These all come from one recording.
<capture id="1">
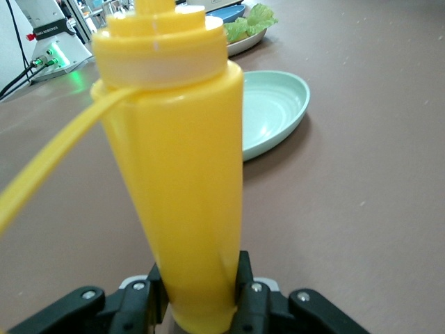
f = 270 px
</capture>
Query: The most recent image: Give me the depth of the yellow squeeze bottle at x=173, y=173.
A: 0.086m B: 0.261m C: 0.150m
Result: A
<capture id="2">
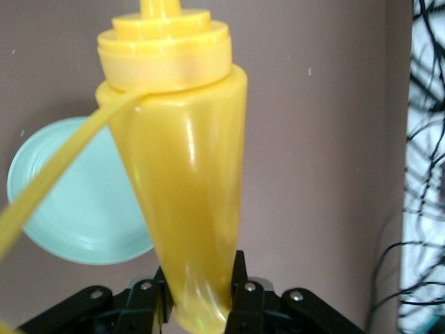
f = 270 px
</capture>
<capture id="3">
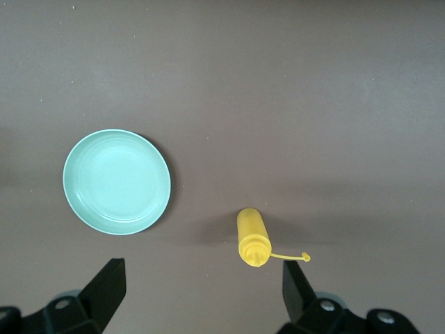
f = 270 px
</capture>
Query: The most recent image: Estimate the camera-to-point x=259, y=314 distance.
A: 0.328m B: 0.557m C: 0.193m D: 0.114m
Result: B
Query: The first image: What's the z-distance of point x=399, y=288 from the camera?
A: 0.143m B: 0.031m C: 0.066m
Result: A
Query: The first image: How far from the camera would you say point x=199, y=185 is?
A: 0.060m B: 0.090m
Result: B
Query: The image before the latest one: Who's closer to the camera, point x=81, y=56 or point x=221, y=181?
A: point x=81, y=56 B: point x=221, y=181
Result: B
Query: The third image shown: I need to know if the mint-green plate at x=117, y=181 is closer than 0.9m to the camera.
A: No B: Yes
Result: B
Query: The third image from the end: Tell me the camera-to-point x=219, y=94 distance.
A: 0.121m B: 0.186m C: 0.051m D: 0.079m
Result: D
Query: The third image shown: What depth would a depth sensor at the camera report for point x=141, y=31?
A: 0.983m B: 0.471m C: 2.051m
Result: B
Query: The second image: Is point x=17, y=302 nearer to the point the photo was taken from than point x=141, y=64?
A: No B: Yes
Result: A
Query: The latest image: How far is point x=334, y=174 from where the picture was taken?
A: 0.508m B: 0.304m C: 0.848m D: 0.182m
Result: A
